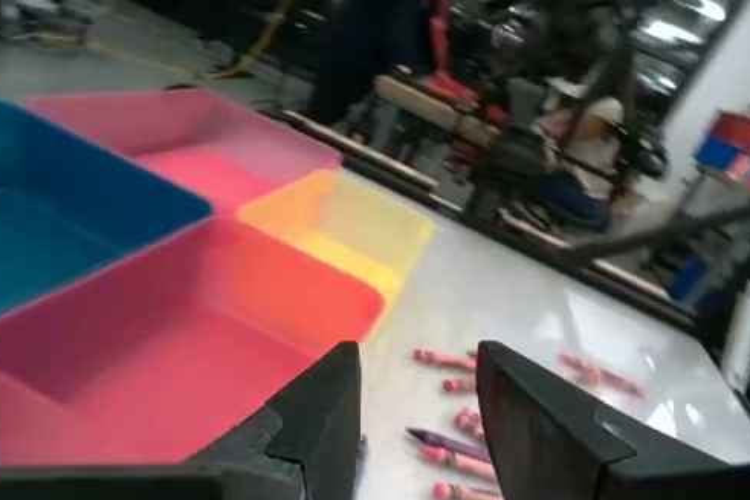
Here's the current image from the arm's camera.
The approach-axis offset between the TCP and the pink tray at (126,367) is 15.0 centimeters.
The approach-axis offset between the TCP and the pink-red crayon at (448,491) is 13.5 centimeters.
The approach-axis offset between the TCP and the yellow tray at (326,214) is 43.1 centimeters.
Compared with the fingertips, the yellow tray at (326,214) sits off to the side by 6.2 centimeters to the left.
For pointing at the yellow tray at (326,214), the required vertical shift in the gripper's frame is down.
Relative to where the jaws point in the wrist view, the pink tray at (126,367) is 8.7 centimeters down.
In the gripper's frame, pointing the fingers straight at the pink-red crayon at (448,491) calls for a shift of 3.4 centimeters to the right and 16.1 centimeters down.
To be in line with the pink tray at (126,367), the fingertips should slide 15.1 centimeters to the left.
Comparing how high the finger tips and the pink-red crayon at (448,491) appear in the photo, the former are higher.
